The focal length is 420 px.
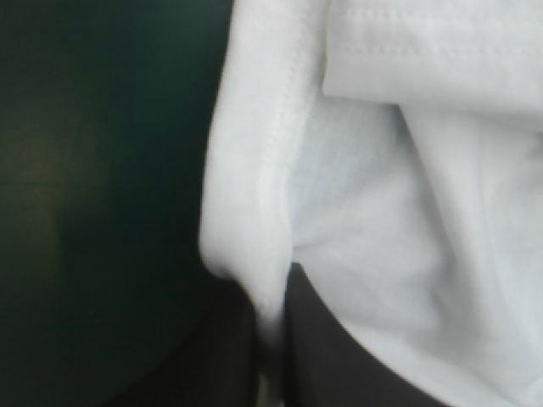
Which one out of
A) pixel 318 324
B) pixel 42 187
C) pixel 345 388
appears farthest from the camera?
pixel 42 187

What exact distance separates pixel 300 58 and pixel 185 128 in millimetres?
34

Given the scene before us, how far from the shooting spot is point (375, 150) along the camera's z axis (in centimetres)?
11.6

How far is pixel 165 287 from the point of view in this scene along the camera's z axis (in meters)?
0.12

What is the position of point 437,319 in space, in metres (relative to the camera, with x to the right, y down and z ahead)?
(0.052, 0.042, 0.130)

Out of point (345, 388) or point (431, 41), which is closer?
point (345, 388)

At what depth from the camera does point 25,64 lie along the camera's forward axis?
98mm

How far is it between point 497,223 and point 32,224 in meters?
0.13

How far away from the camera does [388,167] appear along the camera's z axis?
0.12 meters

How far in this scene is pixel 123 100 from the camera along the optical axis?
0.10 m

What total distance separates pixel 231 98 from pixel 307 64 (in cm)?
2.1

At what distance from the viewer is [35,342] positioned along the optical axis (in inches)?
4.70

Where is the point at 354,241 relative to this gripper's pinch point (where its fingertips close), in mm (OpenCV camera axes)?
(23, -15, 0)

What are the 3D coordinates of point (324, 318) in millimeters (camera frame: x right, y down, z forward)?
(11, 28, 86)

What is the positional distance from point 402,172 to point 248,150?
4.5 cm

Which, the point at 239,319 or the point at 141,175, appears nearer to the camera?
the point at 239,319

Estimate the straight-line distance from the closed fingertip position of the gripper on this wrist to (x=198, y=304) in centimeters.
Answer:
2.2

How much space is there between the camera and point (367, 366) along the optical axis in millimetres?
70

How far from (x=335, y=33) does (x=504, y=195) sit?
6.9 cm

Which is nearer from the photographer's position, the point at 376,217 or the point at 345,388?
the point at 345,388

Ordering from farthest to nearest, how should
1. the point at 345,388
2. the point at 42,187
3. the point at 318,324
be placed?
1. the point at 42,187
2. the point at 318,324
3. the point at 345,388

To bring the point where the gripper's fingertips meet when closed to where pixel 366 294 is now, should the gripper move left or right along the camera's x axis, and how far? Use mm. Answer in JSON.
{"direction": "right", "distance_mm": 27}

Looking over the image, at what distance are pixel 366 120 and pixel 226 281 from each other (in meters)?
0.06

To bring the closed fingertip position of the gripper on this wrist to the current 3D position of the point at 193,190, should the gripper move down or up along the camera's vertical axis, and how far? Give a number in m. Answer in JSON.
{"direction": "up", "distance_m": 0.029}

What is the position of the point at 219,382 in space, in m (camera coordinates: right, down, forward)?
(-0.007, 0.030, 0.064)

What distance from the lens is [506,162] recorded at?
0.12m

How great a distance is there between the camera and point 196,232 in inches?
4.52
